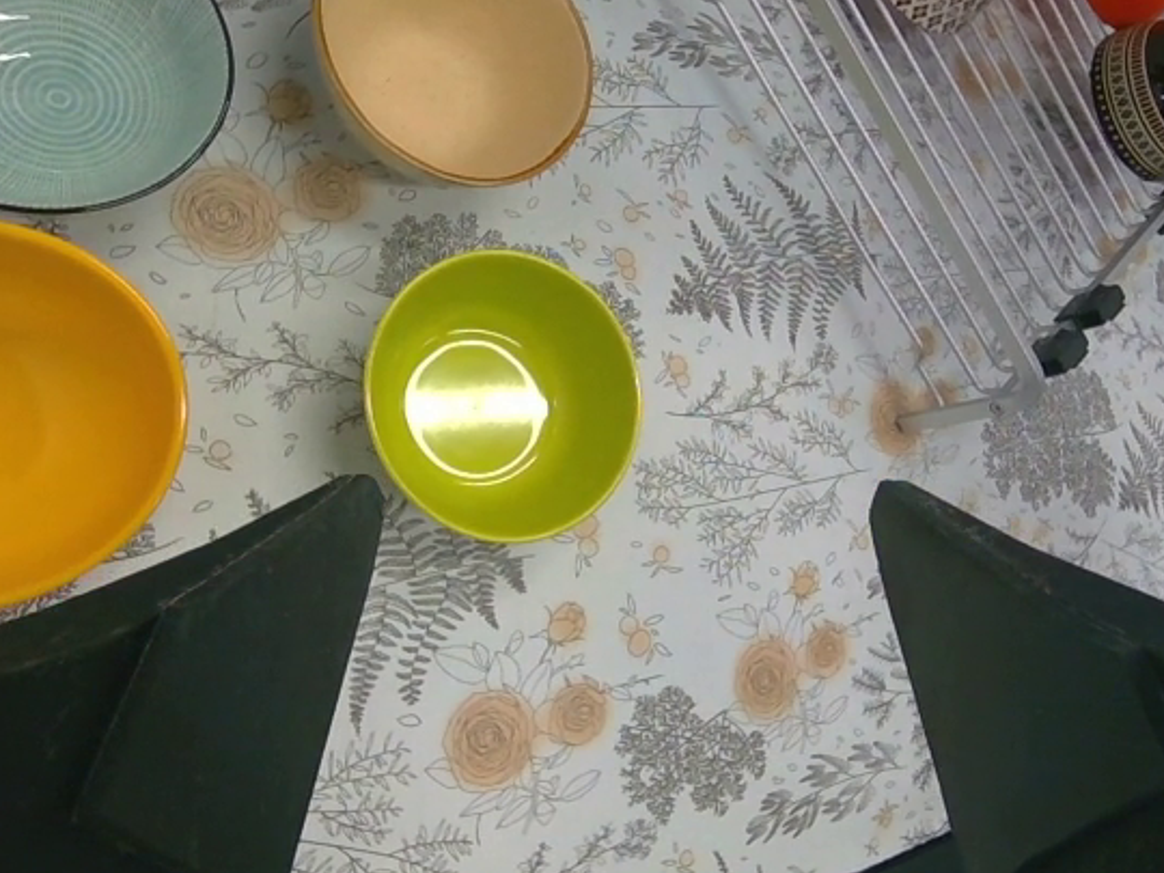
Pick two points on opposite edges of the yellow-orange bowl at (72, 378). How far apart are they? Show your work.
Real span ≈ 9.8 cm
Edge pixels: (73, 246), (73, 578)
Span in pixels = 578 - 246 = 332 px
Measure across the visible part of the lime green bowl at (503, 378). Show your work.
Real span ≈ 11.2 cm
Edge pixels: (502, 251), (502, 542)
Span in pixels = 542 - 251 = 291 px
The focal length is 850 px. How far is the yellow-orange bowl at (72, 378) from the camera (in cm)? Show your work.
Distance = focal length × real span / span in pixels = 850 × 9.8 / 332 = 25.1 cm
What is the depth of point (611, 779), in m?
0.375
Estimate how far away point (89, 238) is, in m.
0.304
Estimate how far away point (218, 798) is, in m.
0.094
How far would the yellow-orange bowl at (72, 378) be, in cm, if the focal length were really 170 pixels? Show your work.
Distance = focal length × real span / span in pixels = 170 × 9.8 / 332 = 5.0 cm
